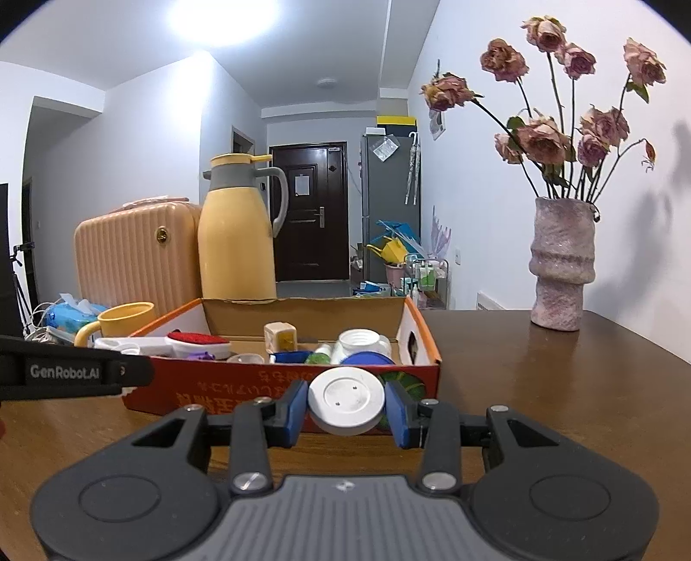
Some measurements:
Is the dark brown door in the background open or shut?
Shut

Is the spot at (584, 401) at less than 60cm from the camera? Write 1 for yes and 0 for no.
1

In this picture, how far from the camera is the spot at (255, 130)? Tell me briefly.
Depth: 389cm.

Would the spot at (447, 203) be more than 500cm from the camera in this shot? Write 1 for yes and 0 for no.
0

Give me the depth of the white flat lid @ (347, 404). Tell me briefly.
Roughly 14cm from the viewpoint.

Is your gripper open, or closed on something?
Closed on a round white object

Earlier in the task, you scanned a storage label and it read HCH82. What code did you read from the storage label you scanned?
HCH82

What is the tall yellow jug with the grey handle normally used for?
Holding and pouring drinks

